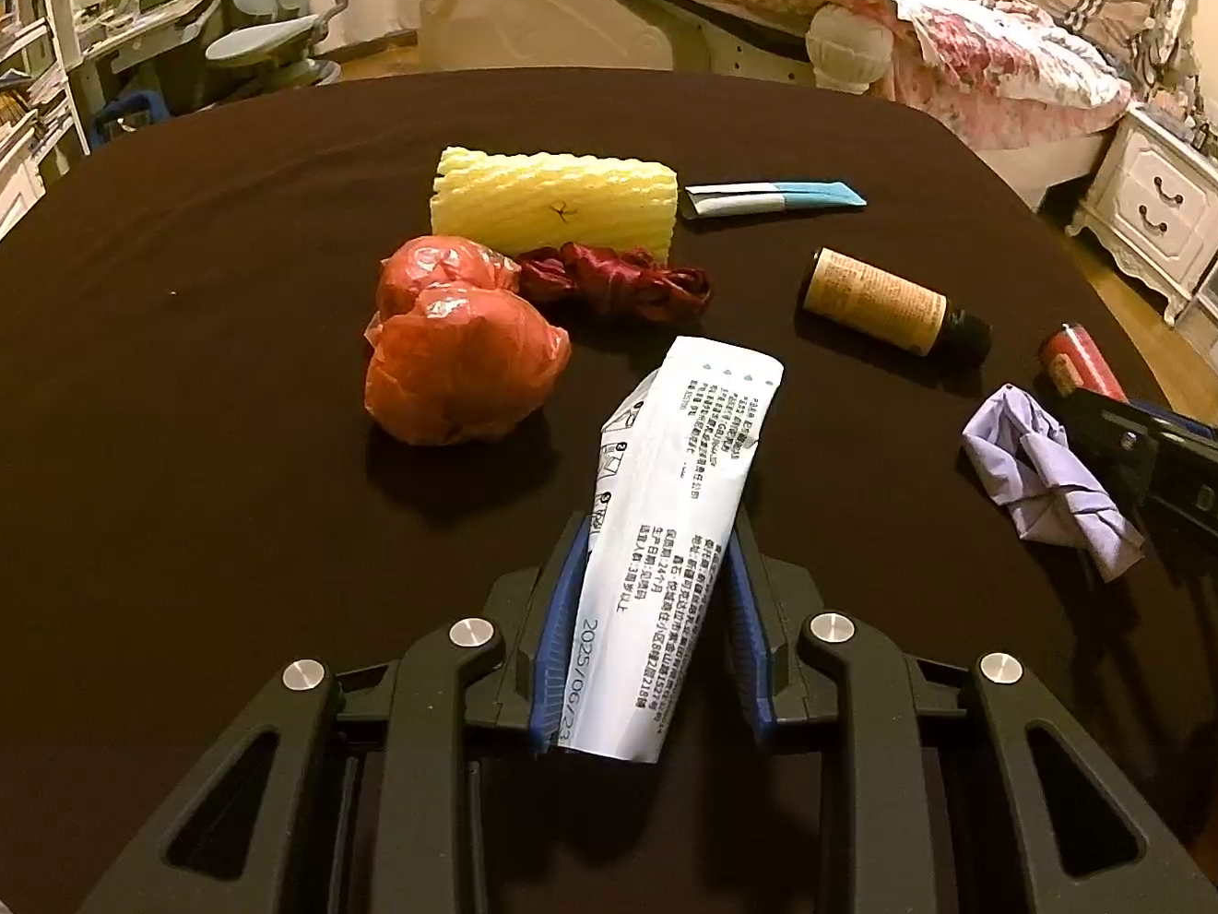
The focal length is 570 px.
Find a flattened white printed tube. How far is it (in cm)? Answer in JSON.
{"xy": [677, 540], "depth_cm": 10.0}
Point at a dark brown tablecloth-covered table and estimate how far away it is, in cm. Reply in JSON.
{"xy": [186, 337], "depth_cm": 16.2}
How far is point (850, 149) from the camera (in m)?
0.300
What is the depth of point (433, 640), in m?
0.074
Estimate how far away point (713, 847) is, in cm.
8.8
